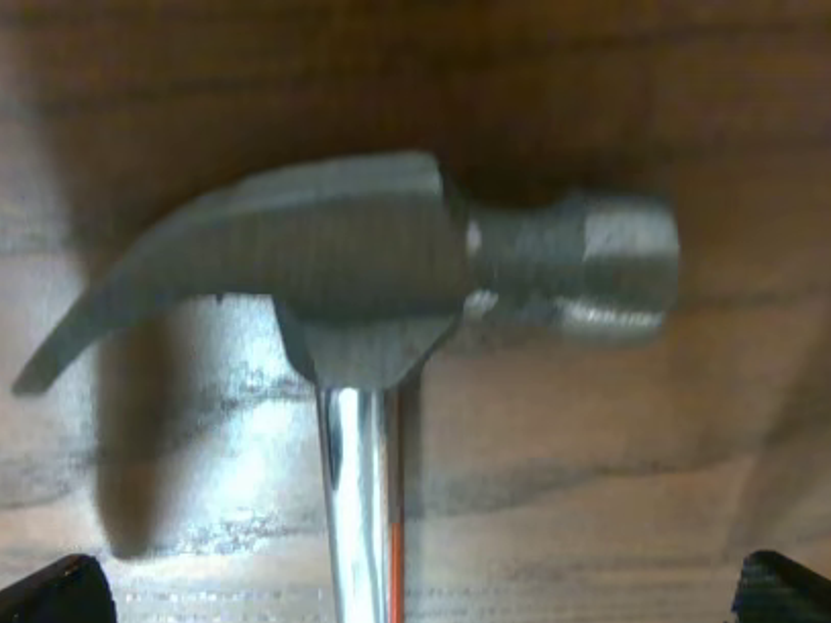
* **end effector aim correction toward the hammer:** left by 0.5 cm and up by 5.6 cm
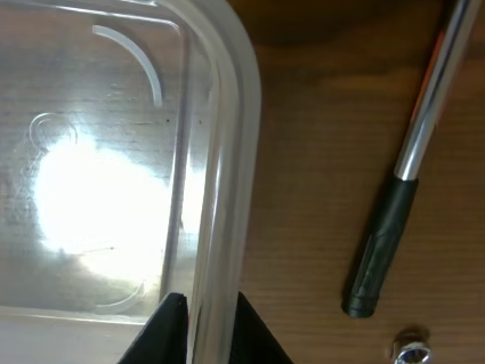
* **end effector aim correction toward the container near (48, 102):** left by 6.2 cm and up by 3.9 cm
